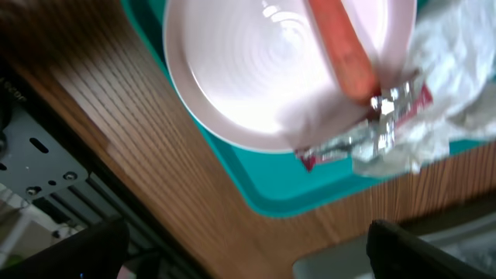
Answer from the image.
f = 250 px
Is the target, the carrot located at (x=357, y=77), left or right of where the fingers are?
right

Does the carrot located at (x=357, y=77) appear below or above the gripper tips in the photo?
above

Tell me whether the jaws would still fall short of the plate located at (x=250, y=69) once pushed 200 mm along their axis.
no

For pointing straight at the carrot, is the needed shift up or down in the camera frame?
up

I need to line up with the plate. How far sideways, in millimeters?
right by 2 mm

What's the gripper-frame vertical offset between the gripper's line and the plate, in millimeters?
up by 33 mm

